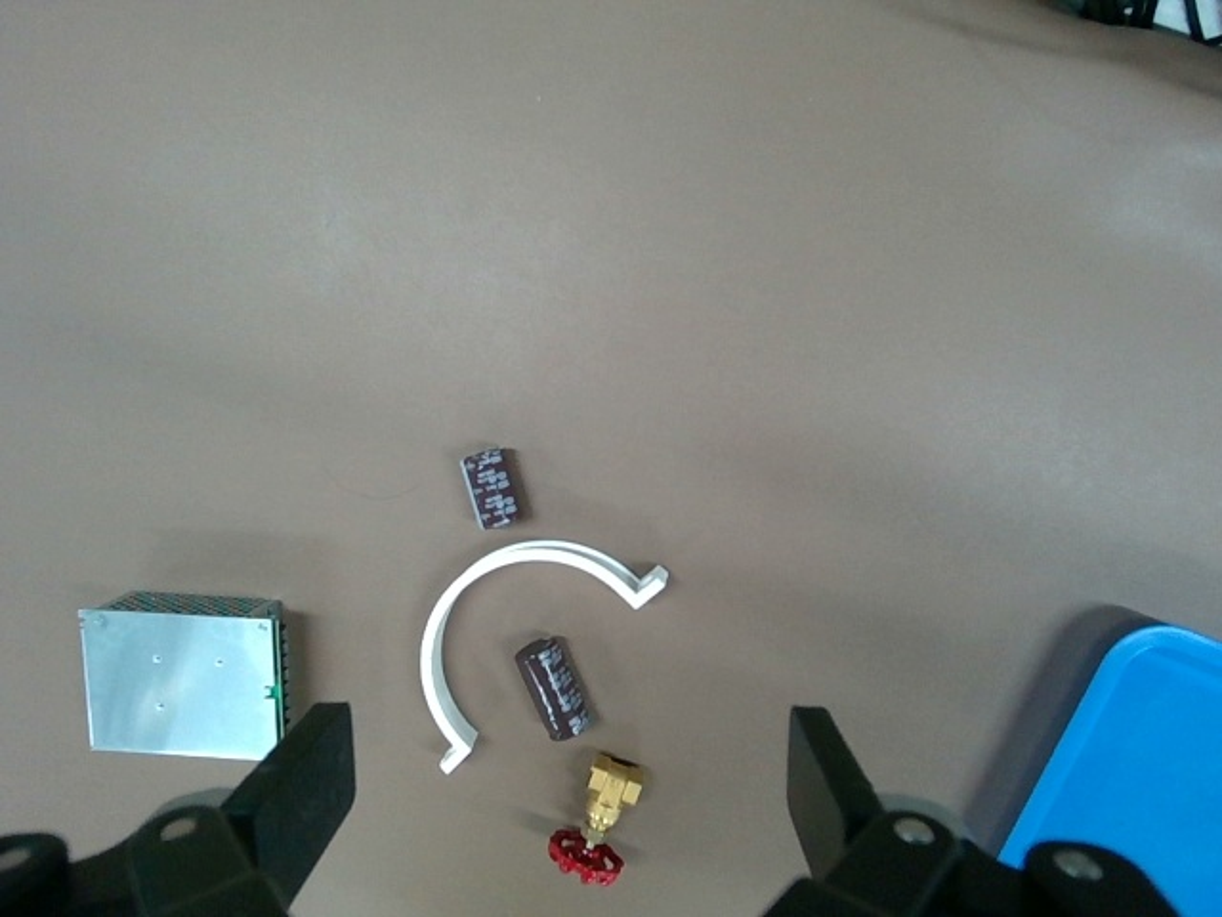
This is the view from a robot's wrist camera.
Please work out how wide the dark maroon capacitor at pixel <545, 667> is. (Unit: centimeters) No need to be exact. 3 cm
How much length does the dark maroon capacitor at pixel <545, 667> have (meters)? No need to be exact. 0.06 m
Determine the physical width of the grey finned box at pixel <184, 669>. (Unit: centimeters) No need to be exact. 13 cm
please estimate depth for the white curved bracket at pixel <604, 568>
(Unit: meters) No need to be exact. 0.47 m
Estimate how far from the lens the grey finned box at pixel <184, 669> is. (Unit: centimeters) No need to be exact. 48 cm
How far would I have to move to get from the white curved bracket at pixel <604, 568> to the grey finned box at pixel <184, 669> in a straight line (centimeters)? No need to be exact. 28 cm
